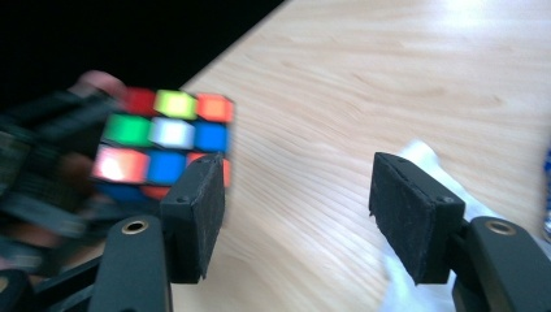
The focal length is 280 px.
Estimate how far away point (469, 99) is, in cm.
22.5
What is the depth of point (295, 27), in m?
0.45
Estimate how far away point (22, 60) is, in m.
0.65
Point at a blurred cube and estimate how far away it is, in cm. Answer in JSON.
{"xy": [165, 147], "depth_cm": 13.0}
